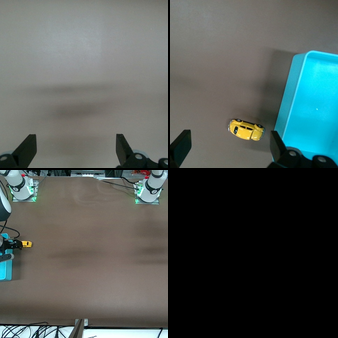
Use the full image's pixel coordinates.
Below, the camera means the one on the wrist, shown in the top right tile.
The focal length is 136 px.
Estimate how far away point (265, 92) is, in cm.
40.3
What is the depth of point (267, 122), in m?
0.427
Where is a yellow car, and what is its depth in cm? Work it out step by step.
Position in the image: (247, 129)
Edges: (228, 125), (262, 135)
Apparent span = √((262 - 228)² + (135 - 125)²) = 35 px
Physical span ≈ 11.0 cm
Depth = focal length × physical span / apparent span = 136 × 11.0 / 35 = 42.7 cm
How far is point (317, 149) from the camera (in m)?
0.439
